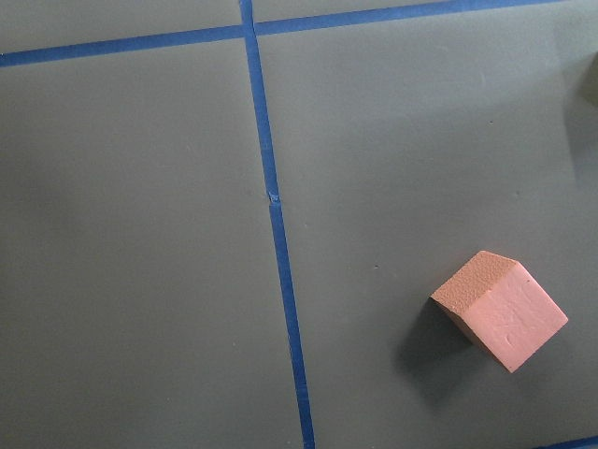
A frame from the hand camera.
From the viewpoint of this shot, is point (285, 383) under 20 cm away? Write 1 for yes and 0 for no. 0
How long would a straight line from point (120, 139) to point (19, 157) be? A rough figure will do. My estimate is 8 cm.
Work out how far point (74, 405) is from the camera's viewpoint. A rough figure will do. Looks like 35 cm.
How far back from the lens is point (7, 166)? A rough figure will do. It's roughly 33 cm from the lens.
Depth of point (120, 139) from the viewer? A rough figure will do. 34 cm from the camera.
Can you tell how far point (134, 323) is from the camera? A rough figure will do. Estimated at 35 cm.
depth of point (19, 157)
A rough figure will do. Looks like 33 cm.
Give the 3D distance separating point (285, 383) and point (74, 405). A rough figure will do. Around 17 cm.
